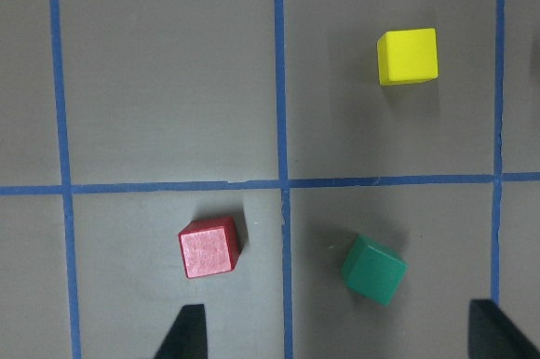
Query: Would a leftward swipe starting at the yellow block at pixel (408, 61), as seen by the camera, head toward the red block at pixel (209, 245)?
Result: Yes.
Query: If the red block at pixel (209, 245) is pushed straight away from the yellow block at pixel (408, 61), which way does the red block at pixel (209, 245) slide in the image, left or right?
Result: Left.
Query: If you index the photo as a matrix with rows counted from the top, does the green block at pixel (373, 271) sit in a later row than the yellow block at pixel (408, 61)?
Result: Yes.
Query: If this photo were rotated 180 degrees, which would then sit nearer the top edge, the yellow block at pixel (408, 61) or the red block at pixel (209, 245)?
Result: The red block.
